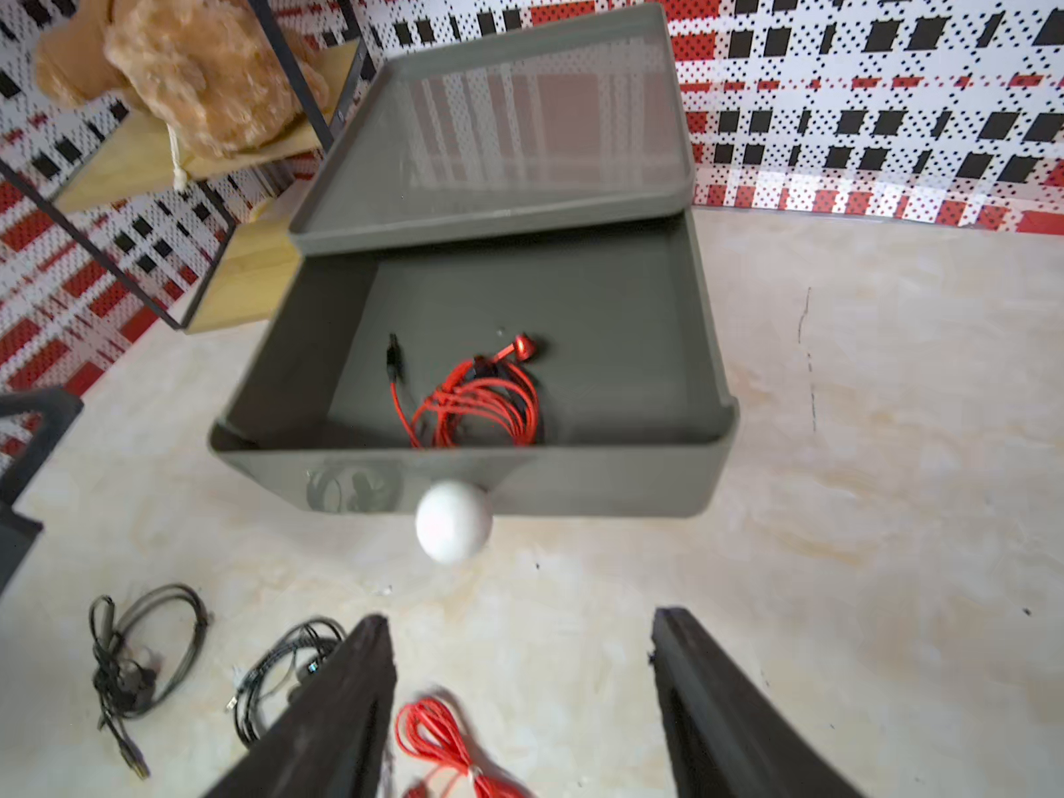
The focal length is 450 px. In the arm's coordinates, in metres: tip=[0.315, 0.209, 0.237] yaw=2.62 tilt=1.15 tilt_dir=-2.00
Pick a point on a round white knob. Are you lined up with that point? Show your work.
Round white knob: at (455, 513)
Going straight down, the gripper lands at: (597, 734)
Error right in the image ≈ -0.032 m
Error up in the image ≈ 0.047 m
Image right, in the arm's axes = (cos(yaw), sin(yaw)) = (cos(2.62), sin(2.62)) = (-0.867, 0.498)
Image up, in the arm's axes = (-sin(yaw), cos(yaw)) = (-0.498, -0.867)
Move = error right × image right + error up × image up = -0.032 × (-0.867, 0.498) + 0.047 × (-0.498, -0.867) = (0.004, -0.057) m
New position = tip + move = (0.315, 0.209) + (0.004, -0.057) = (0.319, 0.152) m
Distance to move = √(0.004² + (-0.057)²) = 0.057 m
Lined up (within 0.02 m)? 0.057 ≥ 0.02, so no
